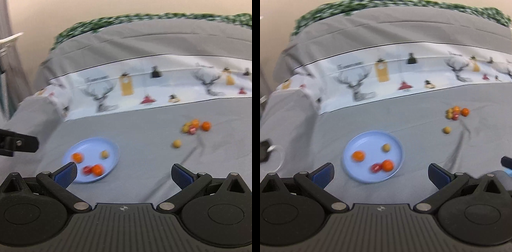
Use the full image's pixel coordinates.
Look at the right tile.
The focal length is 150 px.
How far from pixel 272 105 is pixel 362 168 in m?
0.448

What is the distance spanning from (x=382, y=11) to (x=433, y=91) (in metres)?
0.501

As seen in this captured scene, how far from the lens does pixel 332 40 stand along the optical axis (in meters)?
0.601

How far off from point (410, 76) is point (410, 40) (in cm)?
20.0

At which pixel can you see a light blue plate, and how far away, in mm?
[366,139], 519 mm

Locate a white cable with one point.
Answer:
[271, 148]

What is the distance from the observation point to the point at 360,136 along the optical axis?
516 mm

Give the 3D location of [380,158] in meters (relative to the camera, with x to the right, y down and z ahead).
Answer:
(-0.019, 0.107, 0.468)

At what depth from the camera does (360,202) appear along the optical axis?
1.209ft

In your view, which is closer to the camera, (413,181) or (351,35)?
(413,181)

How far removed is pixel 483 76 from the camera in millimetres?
795

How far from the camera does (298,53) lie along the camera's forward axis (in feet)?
1.900

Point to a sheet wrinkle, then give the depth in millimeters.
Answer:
(460, 143), 479 millimeters

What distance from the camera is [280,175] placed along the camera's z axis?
0.289 metres

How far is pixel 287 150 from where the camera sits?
1.147ft

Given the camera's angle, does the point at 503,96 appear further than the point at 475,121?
Yes

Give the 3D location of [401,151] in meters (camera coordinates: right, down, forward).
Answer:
(0.050, 0.084, 0.466)

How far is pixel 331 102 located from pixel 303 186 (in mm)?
697

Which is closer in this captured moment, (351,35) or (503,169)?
(503,169)

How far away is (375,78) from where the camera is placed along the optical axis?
74.1cm
